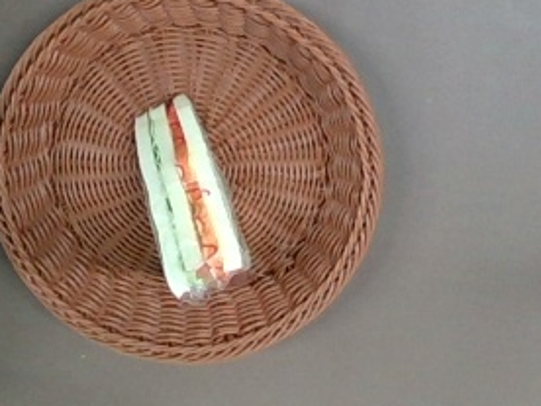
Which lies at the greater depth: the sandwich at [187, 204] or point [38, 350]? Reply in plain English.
Point [38, 350] lies farther out.
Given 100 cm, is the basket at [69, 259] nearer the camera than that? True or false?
true
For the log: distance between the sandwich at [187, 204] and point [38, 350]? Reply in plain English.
Close to 22.1 cm.
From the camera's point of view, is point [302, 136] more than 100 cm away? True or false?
false
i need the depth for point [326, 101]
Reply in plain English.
About 57.1 cm from the camera.
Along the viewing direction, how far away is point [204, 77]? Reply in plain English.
Roughly 57.8 cm.
